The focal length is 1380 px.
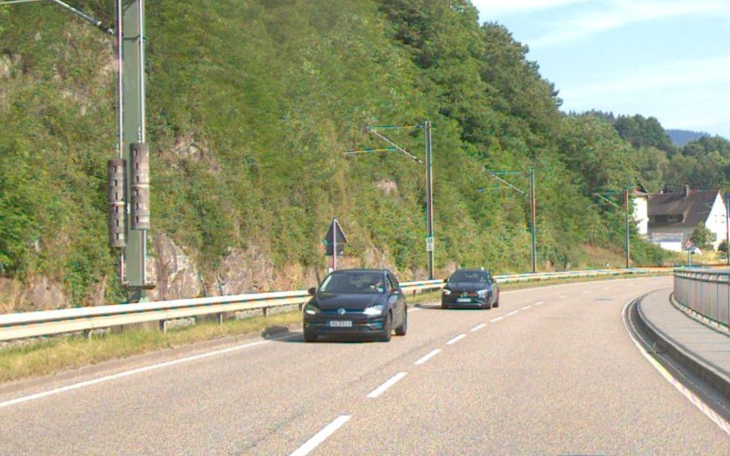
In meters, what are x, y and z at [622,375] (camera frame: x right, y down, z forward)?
(3.76, 2.05, 19.85)

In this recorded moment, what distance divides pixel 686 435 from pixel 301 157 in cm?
5873

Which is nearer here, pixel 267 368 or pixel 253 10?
pixel 267 368

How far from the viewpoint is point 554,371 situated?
67.1 ft

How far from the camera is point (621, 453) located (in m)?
11.5

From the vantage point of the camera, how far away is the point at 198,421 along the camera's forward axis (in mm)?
13740

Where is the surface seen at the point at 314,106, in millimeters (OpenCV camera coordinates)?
(-2559, -6057, 72971)

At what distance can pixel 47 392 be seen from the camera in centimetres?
1676

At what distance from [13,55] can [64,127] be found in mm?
2763

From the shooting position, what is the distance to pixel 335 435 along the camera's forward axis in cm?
1267

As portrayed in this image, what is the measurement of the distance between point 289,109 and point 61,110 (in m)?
22.9

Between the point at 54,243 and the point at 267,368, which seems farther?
the point at 54,243

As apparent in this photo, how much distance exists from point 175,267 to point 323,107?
91.8ft

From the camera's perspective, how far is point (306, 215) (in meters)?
69.1

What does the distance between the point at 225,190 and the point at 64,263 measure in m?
13.4

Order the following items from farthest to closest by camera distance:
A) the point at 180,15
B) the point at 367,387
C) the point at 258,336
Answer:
the point at 180,15 → the point at 258,336 → the point at 367,387

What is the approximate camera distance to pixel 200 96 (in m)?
56.5

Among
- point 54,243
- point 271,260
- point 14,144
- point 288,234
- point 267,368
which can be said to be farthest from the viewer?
point 288,234

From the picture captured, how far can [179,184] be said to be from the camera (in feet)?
179

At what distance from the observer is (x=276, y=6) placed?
74.6 m

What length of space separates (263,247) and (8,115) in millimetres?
21943

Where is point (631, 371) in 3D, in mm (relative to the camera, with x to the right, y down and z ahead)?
(4036, 2073, 20622)

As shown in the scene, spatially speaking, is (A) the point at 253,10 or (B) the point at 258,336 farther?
(A) the point at 253,10
